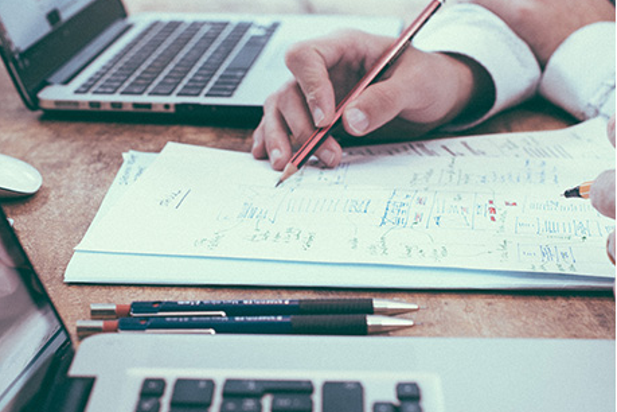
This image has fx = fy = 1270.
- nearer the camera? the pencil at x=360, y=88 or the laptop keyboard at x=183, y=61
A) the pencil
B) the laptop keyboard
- A
